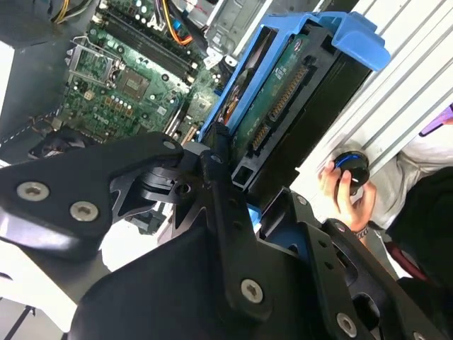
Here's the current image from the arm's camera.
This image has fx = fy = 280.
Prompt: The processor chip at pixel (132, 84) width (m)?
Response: 0.04

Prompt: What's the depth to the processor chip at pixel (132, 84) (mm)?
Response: 440

